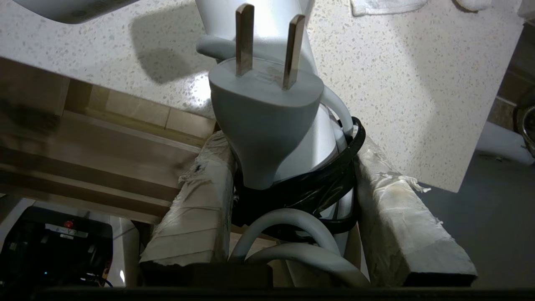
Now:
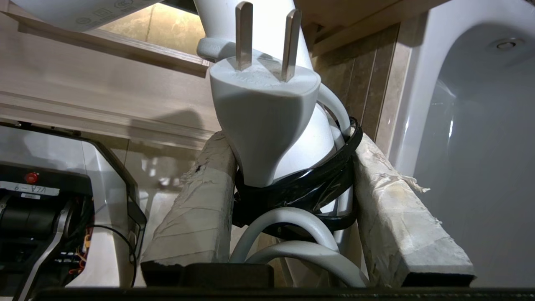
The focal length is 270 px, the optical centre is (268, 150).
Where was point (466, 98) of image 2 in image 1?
[464, 181]
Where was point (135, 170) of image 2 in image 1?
hidden
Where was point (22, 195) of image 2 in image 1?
[61, 235]
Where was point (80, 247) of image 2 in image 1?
[100, 276]
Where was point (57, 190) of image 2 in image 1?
[86, 234]
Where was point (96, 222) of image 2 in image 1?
[113, 261]
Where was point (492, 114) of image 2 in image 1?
[485, 204]
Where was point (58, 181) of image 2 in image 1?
[88, 227]
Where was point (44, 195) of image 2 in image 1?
[76, 236]
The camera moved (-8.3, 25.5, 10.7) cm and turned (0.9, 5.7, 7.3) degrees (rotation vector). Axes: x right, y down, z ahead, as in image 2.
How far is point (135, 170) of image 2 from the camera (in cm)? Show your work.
Same point in image 1: hidden, so can't triangulate
Estimated depth ≈ 89.0 cm
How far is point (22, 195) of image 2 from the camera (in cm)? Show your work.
Same point in image 1: (61, 235)
Lens distortion: small
Corrected for the turn = (61, 235) rotated by (-0.9, -5.7, -7.3) degrees = (28, 277)
Parallax in y = 277 - 195 = 82 px
Pixels from centre = 277 - 150 = 127 px
Depth = (focal length × move down - pixels from centre × move ahead) / parallax = (270 × 25.5 - 127 × 10.7) / 82 = (6885 - 1358.9) / 82 = 5526.1 / 82 = 67.4 cm
